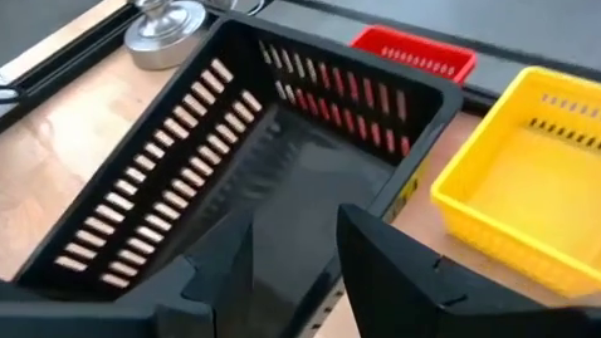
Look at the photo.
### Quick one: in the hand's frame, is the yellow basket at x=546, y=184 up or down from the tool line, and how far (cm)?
Down 8.0cm.

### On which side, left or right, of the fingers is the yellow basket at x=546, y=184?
Right.

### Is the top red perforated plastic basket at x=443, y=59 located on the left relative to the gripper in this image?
No.

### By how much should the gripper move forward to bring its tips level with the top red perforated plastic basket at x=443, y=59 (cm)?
About 28.5cm.

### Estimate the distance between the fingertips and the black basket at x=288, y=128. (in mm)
About 90mm.

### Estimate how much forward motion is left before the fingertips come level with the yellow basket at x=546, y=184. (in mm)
About 196mm.

